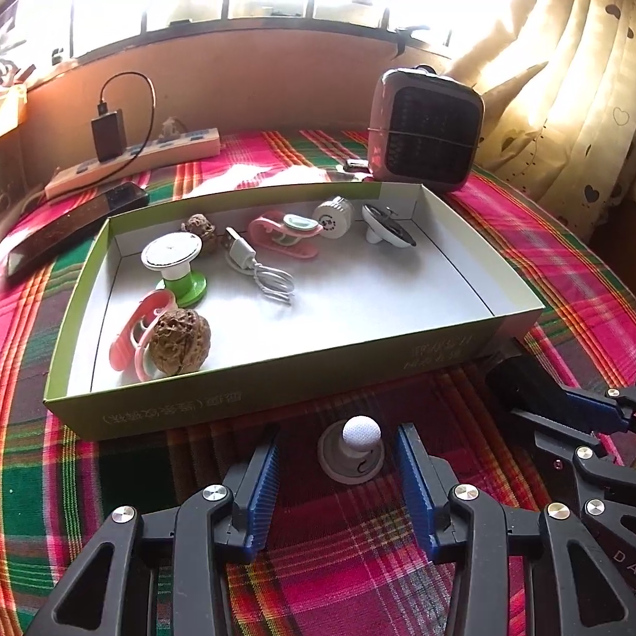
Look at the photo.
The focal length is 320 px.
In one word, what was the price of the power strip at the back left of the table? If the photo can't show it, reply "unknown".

Unknown

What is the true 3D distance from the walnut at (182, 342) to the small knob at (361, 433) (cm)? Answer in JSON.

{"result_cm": 7.9}

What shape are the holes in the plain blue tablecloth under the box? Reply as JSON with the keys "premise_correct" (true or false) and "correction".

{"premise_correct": false, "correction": "The tablecloth is not plain blue; it has a multicoloured plaid pattern with a lot of red and green, and no holes are visible in it."}

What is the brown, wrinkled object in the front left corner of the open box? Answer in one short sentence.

It is a walnut.

